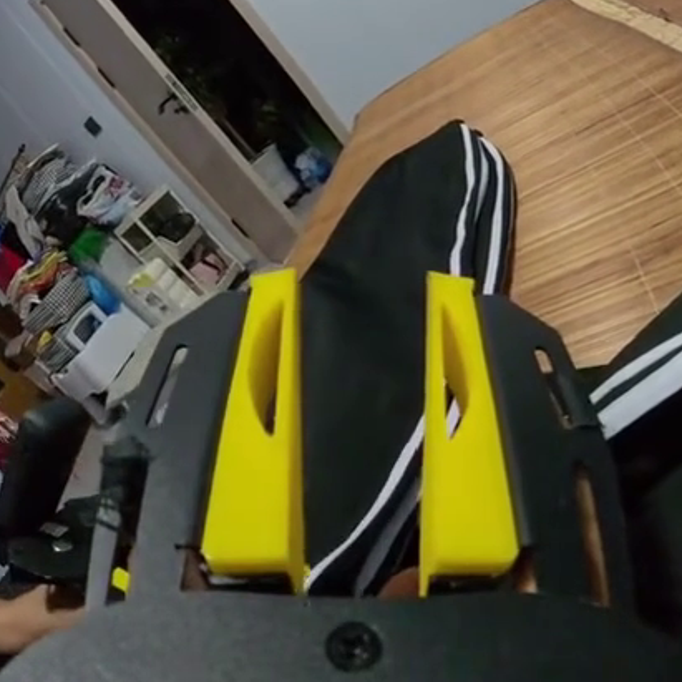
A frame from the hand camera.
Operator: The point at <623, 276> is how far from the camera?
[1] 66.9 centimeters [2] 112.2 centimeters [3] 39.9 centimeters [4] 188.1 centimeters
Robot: 3
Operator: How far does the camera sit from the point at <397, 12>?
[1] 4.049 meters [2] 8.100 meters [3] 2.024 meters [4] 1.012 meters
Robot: 3
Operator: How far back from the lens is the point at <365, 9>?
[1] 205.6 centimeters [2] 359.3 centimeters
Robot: 1
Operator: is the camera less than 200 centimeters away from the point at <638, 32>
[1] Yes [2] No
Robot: 1
